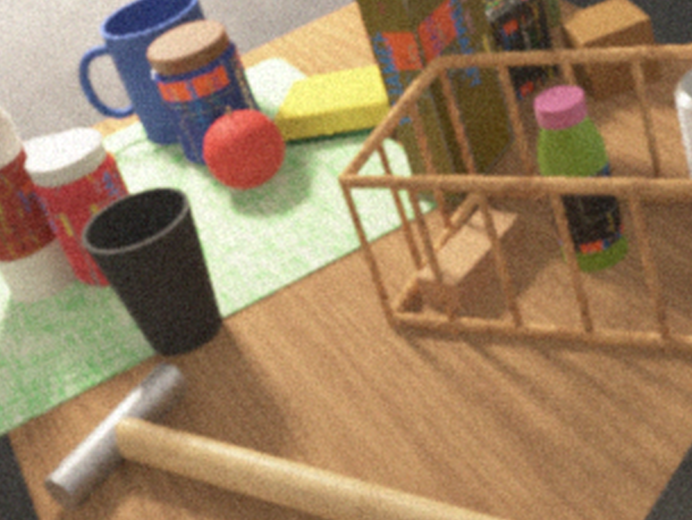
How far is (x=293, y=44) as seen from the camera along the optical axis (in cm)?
130.2

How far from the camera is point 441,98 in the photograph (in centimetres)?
92.5

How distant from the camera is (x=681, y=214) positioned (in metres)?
0.880

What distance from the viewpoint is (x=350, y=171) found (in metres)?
0.815

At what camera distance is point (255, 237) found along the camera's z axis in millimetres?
1015

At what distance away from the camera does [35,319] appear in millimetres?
1013

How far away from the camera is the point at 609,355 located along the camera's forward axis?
78.7 cm

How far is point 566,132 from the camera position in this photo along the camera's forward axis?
80.9 cm
